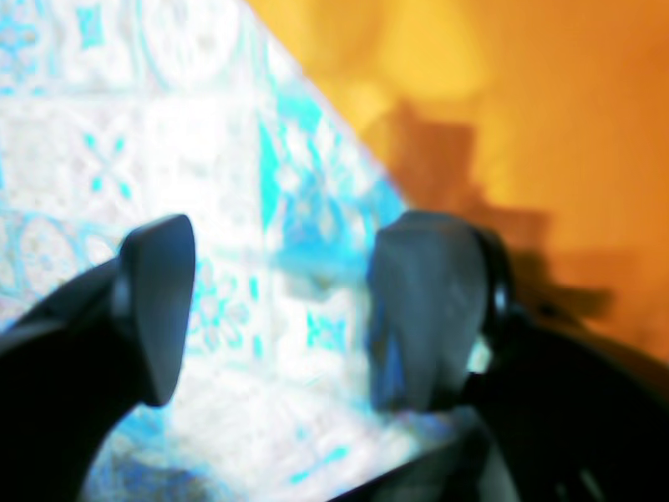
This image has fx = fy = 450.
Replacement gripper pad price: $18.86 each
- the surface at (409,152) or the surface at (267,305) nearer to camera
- the surface at (409,152)
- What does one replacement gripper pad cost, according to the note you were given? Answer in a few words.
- $18.86 each
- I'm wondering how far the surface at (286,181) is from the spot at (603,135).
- 16.2cm
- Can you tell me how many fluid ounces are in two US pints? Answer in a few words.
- 32 US fluid ounces
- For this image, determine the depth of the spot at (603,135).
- 20.3cm
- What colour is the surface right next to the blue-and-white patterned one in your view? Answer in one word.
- Orange
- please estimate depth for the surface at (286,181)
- 27.5cm
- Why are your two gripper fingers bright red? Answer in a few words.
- They aren't red; they're dark grey.
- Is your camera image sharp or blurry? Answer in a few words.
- Blurry, with soft edges
